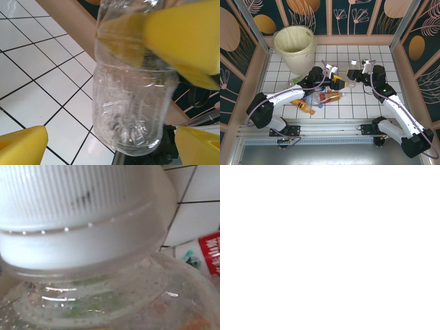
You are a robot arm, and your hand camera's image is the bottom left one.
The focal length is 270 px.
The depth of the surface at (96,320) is 2.7 inches.
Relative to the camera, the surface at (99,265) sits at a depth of 2.7 inches.
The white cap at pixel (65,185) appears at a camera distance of 2.4 inches.
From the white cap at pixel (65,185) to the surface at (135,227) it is 0.8 inches.
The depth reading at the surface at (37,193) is 2.5 inches.
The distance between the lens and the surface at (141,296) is 2.9 inches.
